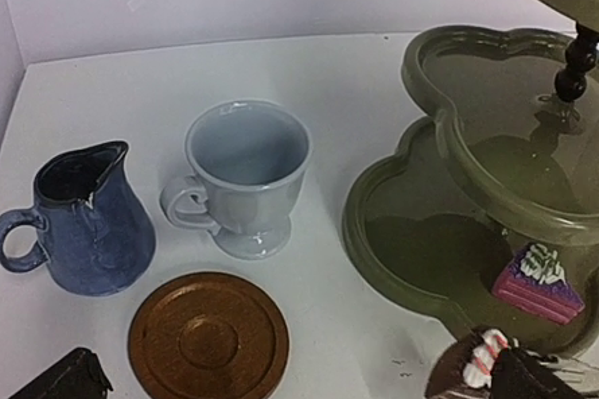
Query: Of two statements, 'the pink cake is left of the centre' and 'the pink cake is right of the centre', which is false, the first or the second?
Result: the first
Query: With the camera held level facing north, which way from centre lies the brown saucer @ (207, 337), east or west?
Result: west
Query: If the pink cake were removed, would the number of items to the left of the gripper, from the camera's view, go down?
Result: no
